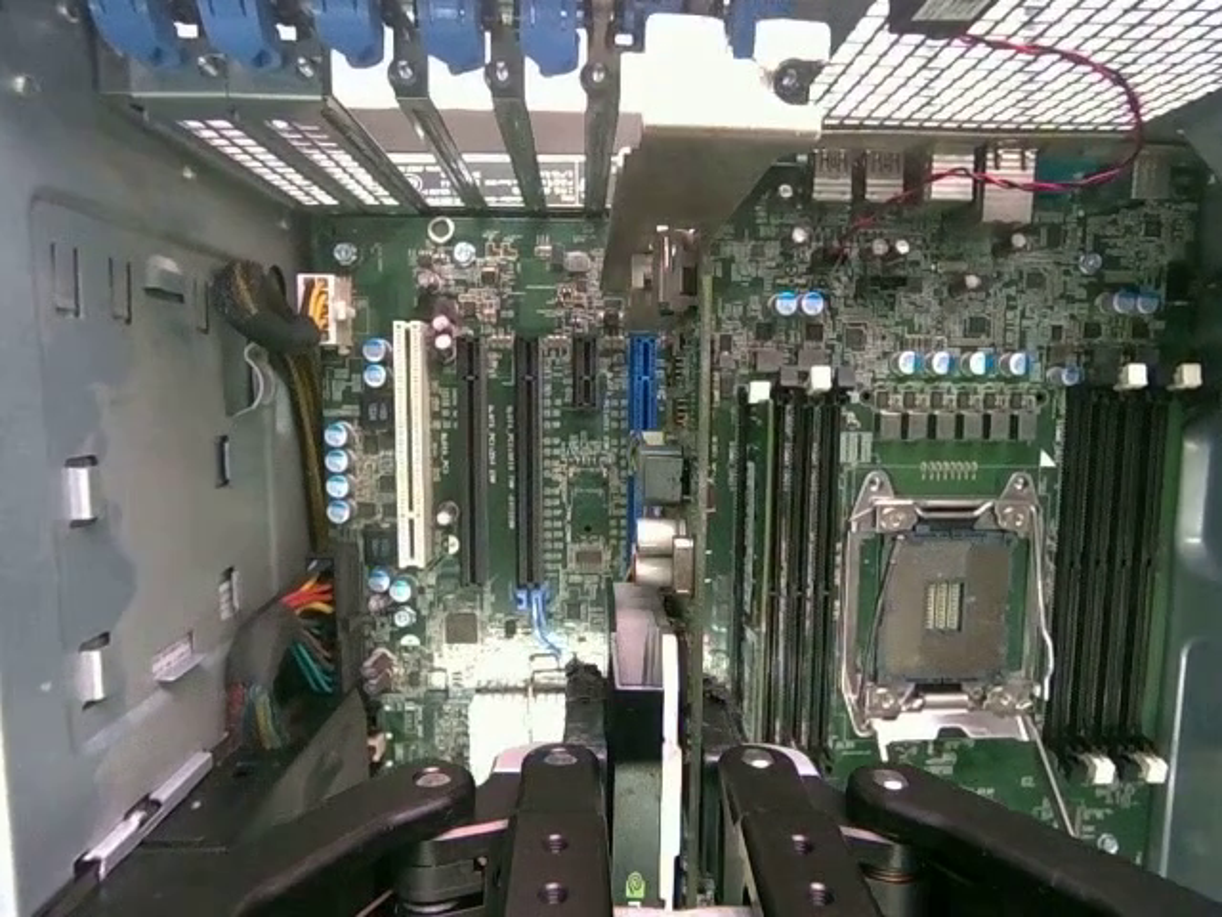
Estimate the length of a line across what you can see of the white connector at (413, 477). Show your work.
Physical size ≈ 8.6 cm
Edges: (410, 321), (416, 567)
Size in pixels = √((416 − 410)² + (567 − 321)²) = 246 px
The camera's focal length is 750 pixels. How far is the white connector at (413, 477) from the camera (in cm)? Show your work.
Depth = focal length × physical size ÷ size in pixels = 750 × 8.6 ÷ 246 = 26.2 cm
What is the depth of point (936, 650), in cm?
28.6
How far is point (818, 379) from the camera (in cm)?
25.7
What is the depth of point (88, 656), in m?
0.155
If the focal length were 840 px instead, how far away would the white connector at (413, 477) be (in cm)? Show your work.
Depth = focal length × physical size ÷ size in pixels = 840 × 8.6 ÷ 246 = 29.4 cm
